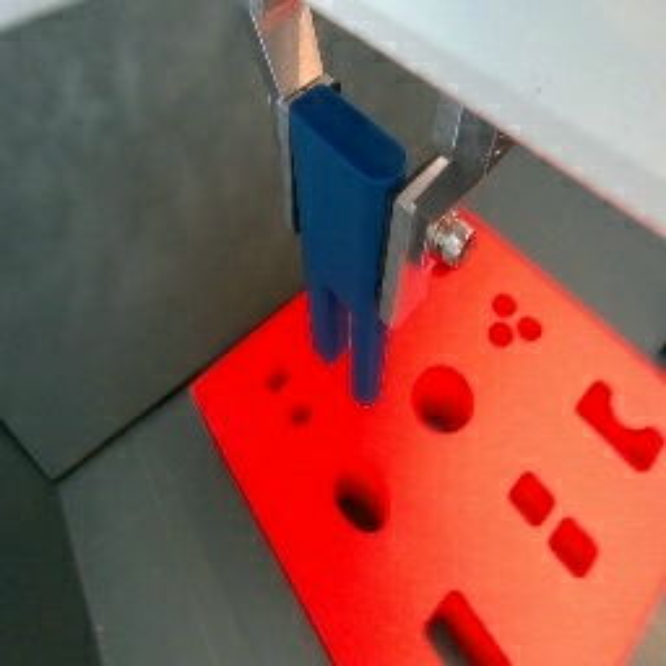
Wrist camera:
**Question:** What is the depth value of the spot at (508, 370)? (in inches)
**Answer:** about 10.1 inches

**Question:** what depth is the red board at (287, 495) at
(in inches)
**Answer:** about 8.9 inches

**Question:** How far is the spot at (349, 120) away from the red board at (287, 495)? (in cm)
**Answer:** about 15.9 centimeters

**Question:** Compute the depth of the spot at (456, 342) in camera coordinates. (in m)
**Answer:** about 0.268 meters

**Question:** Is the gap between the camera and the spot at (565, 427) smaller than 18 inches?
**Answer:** yes

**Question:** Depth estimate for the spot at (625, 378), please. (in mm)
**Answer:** about 250 millimeters

